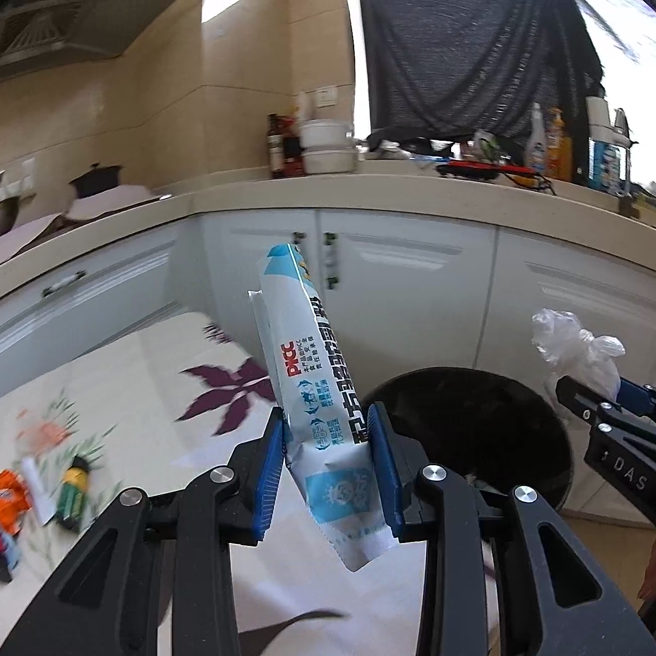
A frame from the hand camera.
> If a robot mixed up left and right and fetched what it thought was the right one of the long blue-and-white wrapper and the small green bottle near 76,477 in this image, which would it bring, the small green bottle near 76,477 or the long blue-and-white wrapper?
The small green bottle.
> Does nudging the long blue-and-white wrapper on its right side, as the camera sees it, move it farther or closer, relative to the small green bottle near 76,477?
Closer.
> Which side should I shove the black trash bin near 486,427 from, right or left, so it slides out of the frame across the closer side edge?
Left.
